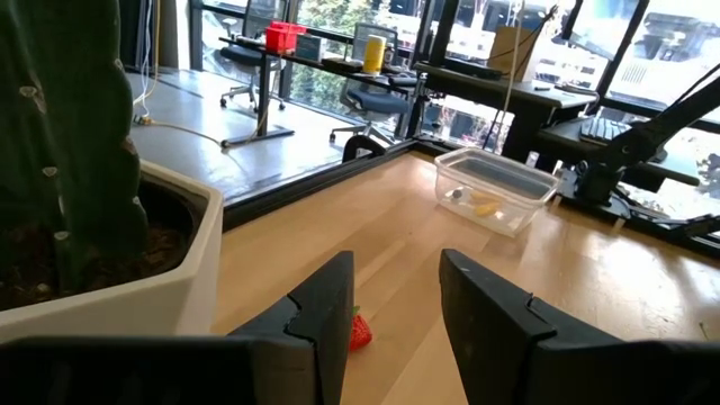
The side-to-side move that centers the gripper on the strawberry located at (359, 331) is 0.5 in left.
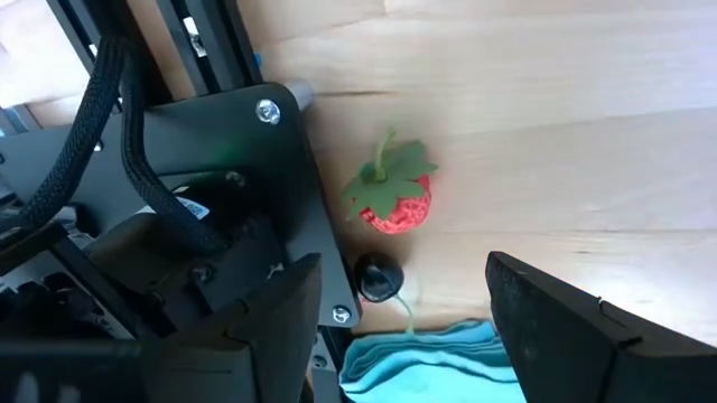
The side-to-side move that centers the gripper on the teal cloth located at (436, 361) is 1.2 in right.
